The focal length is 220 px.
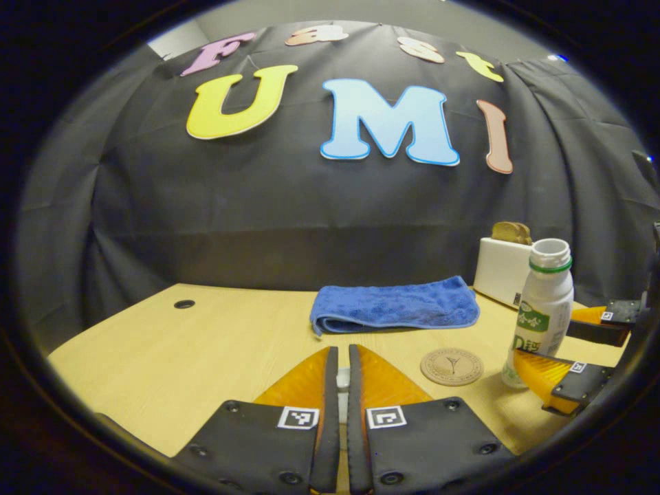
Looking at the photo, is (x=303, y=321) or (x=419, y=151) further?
(x=419, y=151)

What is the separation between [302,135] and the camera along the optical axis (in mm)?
519

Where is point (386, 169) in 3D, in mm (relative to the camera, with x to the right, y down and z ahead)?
(146, -232, 523)

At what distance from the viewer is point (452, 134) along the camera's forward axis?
479 mm

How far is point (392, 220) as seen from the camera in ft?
1.78

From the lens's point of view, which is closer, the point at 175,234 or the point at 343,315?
the point at 343,315

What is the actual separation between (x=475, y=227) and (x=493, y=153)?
277mm

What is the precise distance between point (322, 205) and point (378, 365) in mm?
487

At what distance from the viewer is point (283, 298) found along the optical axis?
21.53 inches

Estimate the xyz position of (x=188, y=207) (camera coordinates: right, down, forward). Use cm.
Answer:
(-41.4, -13.2, 53.1)

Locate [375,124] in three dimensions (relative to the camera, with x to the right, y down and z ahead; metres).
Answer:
(0.119, -0.384, 0.502)

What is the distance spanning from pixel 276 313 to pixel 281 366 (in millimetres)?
194

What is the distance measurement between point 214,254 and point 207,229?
0.273 feet

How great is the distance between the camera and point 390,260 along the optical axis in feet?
1.84

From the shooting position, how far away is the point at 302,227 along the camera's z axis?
1.816ft

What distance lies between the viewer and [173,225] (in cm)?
53.6

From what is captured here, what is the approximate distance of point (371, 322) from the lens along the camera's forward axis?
36.5 cm

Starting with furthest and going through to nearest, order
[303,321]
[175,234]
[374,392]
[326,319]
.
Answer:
[175,234] → [303,321] → [326,319] → [374,392]

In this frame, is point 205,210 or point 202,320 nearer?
point 202,320

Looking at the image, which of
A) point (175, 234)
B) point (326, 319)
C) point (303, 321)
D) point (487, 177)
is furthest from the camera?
point (175, 234)

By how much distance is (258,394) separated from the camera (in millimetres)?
202

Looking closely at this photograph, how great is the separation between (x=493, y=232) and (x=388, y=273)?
1.030 feet

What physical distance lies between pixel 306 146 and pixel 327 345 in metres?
0.53
